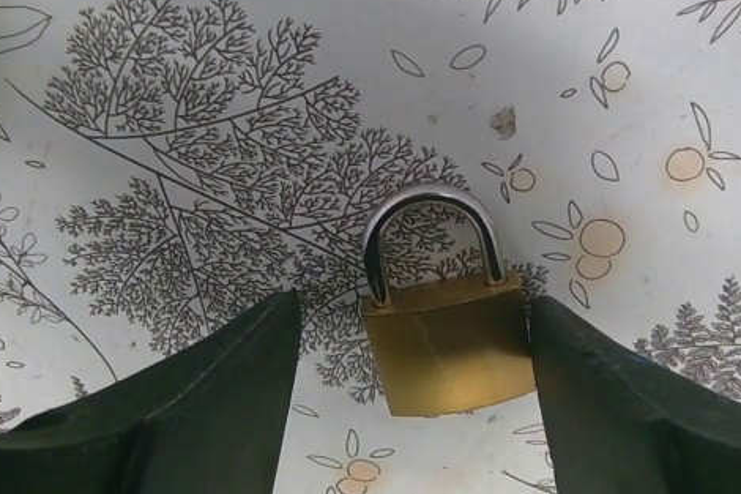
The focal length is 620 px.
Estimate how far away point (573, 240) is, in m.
0.143
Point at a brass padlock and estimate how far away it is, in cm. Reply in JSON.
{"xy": [450, 340], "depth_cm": 14.0}
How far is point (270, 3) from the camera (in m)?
0.118
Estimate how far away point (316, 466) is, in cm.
17.7
